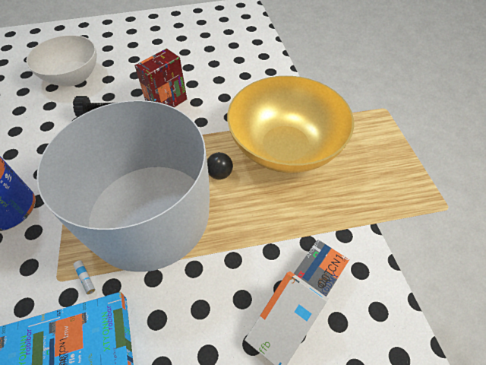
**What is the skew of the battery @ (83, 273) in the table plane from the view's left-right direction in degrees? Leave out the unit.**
54

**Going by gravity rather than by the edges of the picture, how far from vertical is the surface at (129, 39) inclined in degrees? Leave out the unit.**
90

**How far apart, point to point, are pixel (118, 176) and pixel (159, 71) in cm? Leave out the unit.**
17.2

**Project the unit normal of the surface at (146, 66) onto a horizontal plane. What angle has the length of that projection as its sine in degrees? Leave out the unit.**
0

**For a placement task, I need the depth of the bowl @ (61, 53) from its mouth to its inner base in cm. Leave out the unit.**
4.0

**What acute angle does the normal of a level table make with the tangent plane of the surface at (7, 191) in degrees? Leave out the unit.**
0

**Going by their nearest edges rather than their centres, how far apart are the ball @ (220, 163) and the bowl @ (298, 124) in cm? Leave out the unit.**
1.9

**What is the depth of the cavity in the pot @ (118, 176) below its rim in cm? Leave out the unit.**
12.3

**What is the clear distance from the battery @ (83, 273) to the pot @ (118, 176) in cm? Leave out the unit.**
1.8

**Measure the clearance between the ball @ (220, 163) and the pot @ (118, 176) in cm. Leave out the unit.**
1.3

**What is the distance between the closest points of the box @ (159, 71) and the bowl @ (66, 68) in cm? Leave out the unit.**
12.0

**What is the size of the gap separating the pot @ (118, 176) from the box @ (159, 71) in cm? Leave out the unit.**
10.2

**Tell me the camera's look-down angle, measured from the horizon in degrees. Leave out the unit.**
55

